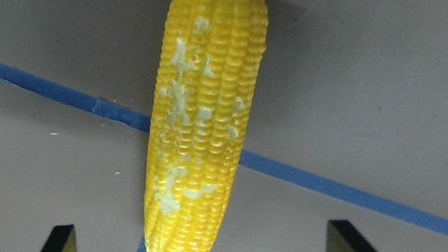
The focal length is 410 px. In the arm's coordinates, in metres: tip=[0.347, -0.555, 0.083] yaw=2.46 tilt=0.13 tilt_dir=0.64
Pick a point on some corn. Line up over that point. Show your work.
Corn: at (216, 22)
Going straight down, the gripper lands at: (194, 183)
Gap right in the picture ≈ 0.009 m
Gap up in the picture ≈ 0.078 m
Picture right, in the arm's axes = (cos(yaw), sin(yaw)) = (cos(2.46), sin(2.46)) = (-0.777, 0.630)
Picture up, in the arm's axes = (-sin(yaw), cos(yaw)) = (-0.630, -0.777)
Move = gap right × picture right + gap up × picture up = 0.009 × (-0.777, 0.630) + 0.078 × (-0.630, -0.777) = (-0.056, -0.055) m
Target = tip + move = (0.347, -0.555) + (-0.056, -0.055) = (0.291, -0.610) m
Distance to move = √((-0.056)² + (-0.055)²) = 0.078 m
Lined up before moving (within 0.02 m)? 0.078 ≥ 0.02, so no
